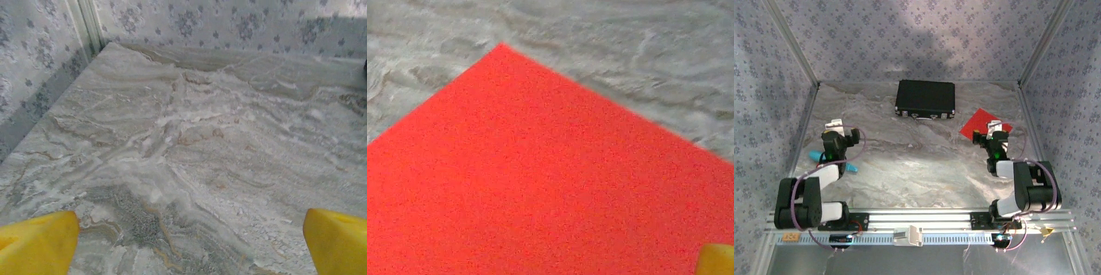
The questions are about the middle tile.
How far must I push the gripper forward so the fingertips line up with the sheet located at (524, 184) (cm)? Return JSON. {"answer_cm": 9.5}
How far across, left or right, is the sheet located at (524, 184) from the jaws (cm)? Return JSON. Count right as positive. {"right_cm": 0.4}
